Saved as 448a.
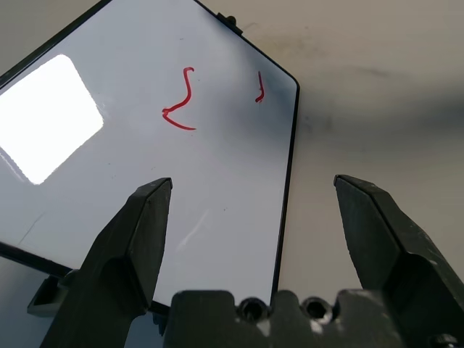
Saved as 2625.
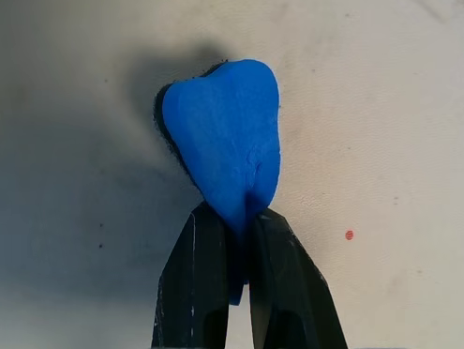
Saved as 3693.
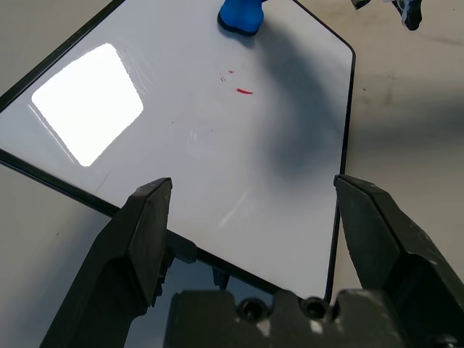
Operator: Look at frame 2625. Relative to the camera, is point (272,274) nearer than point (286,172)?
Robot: Yes.
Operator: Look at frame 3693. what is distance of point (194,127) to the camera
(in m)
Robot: Approximately 0.100 m.
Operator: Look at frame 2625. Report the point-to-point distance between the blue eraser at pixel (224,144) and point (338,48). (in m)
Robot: Approximately 0.056 m.
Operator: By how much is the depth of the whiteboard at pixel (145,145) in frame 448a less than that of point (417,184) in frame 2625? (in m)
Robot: 0.030 m.
